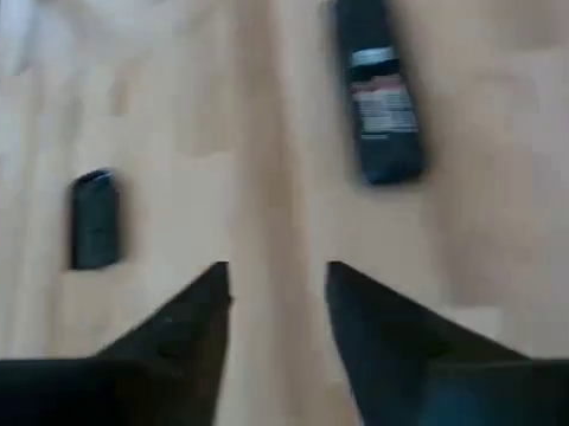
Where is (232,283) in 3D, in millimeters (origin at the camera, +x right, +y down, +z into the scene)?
(-31, 42, 229)

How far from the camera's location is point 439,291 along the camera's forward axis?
19.9cm

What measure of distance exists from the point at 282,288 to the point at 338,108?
0.118 meters

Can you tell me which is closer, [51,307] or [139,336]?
[139,336]

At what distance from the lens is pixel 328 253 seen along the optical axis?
8.65 inches

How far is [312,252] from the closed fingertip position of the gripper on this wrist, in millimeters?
114

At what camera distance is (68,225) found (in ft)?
0.906

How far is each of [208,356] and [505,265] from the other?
0.573ft

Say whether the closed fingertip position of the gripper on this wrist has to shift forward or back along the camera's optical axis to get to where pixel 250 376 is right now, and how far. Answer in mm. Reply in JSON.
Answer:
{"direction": "forward", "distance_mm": 98}

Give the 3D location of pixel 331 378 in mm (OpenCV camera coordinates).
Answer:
(23, 84, 198)

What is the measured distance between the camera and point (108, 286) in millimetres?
251

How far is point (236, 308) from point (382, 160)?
0.116m

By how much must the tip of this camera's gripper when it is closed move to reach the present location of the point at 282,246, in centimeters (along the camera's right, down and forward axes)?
(-0.1, 0.1, 11.8)

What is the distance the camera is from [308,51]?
0.267 meters

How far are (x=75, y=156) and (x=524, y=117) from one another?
30.8 cm

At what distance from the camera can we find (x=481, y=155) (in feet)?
0.707

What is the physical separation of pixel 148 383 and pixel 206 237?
20.8 cm

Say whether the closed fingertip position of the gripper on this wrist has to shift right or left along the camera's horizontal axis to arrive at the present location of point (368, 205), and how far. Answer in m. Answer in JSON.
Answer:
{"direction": "right", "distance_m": 0.047}

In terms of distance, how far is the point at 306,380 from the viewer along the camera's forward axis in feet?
0.658

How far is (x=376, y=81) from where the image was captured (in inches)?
8.94

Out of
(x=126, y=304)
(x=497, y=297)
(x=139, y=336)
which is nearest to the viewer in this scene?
(x=139, y=336)

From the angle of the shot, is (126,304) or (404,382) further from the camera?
(126,304)

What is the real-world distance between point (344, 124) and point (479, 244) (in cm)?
10.1

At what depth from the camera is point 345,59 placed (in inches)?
9.53

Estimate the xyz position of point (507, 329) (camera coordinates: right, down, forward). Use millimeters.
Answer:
(102, 54, 187)

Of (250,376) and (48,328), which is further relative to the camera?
(48,328)

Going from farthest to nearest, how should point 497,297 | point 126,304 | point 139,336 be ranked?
point 126,304, point 497,297, point 139,336
